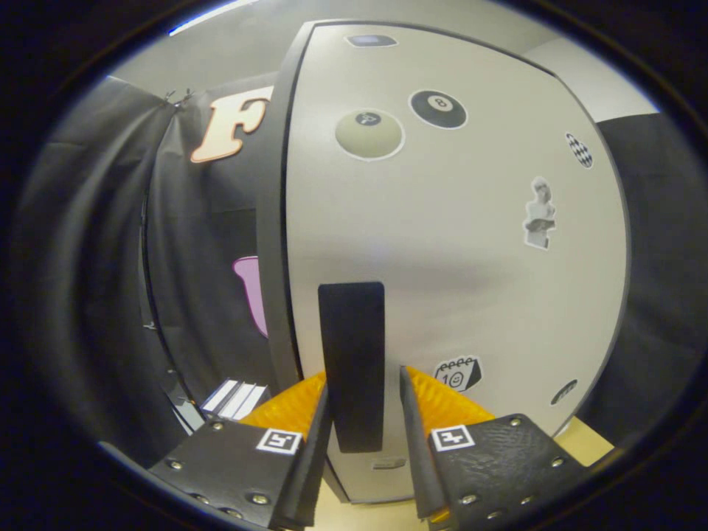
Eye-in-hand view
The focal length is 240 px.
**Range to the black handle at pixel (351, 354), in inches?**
4.2 inches

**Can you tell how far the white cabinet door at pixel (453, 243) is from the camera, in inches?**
4.9 inches

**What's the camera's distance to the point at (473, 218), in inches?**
4.9 inches

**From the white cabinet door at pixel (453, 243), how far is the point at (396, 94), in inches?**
4.8 inches

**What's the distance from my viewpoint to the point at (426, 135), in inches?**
4.8 inches

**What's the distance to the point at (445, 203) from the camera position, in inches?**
4.9 inches

